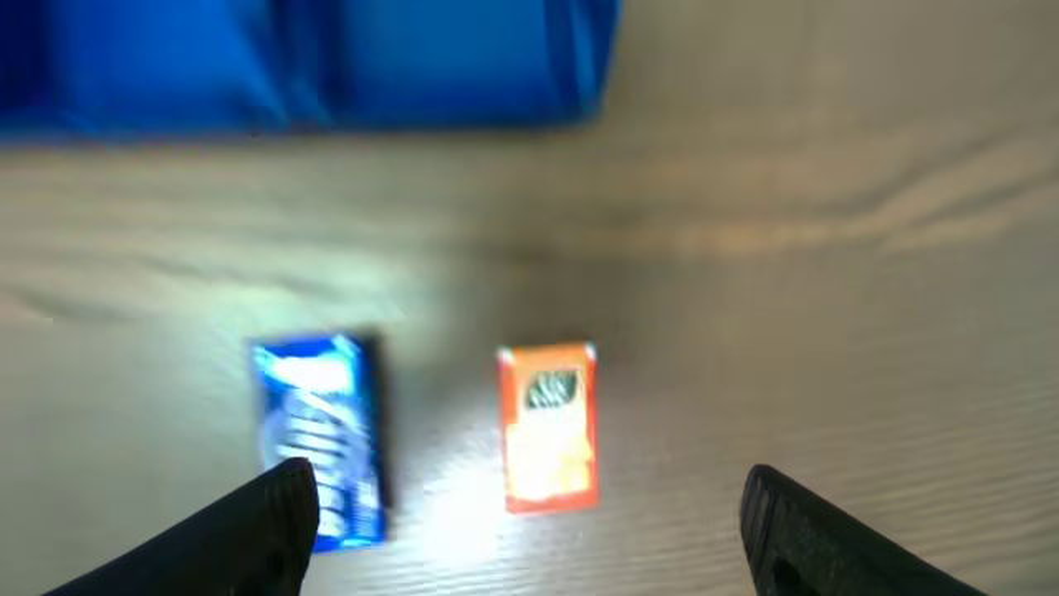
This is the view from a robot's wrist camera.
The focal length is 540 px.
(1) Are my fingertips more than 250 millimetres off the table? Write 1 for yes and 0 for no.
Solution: 0
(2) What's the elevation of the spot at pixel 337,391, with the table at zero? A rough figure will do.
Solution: about 24 millimetres
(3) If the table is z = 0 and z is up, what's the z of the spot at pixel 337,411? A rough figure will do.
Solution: about 25 millimetres
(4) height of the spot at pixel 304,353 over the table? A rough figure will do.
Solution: about 20 millimetres
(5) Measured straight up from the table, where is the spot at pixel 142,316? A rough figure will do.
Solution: about 0 millimetres
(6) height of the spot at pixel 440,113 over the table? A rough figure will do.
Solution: about 21 millimetres
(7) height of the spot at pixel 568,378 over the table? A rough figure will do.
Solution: about 23 millimetres
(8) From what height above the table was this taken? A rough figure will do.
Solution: about 227 millimetres
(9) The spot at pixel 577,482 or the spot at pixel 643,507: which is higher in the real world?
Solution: the spot at pixel 577,482
